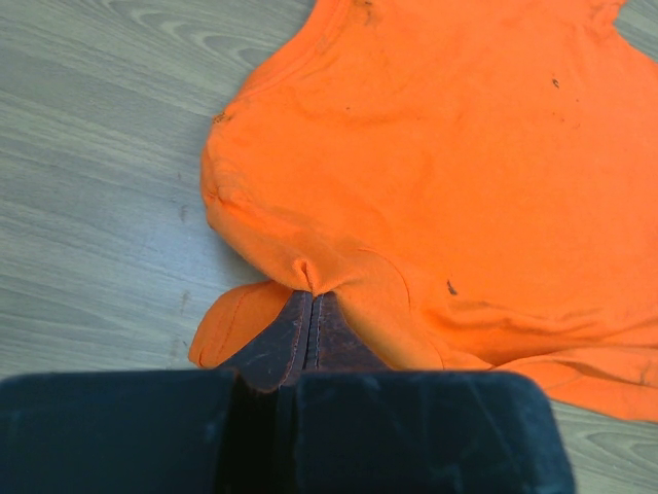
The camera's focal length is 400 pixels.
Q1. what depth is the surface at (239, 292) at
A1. 26.0 cm

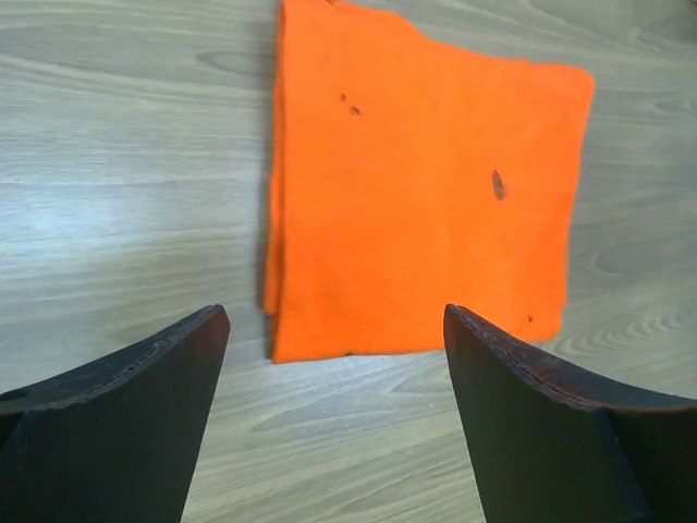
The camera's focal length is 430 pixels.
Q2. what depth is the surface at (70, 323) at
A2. 21.3 cm

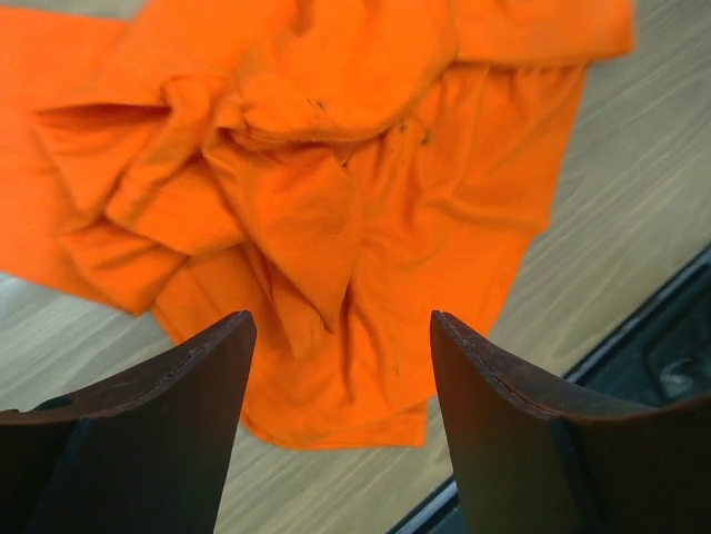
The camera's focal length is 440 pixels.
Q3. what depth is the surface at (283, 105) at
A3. 17.5 cm

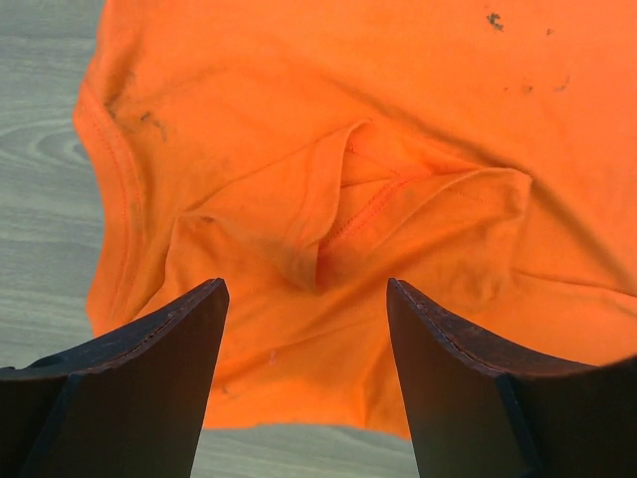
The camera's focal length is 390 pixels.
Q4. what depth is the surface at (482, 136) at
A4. 19.8 cm

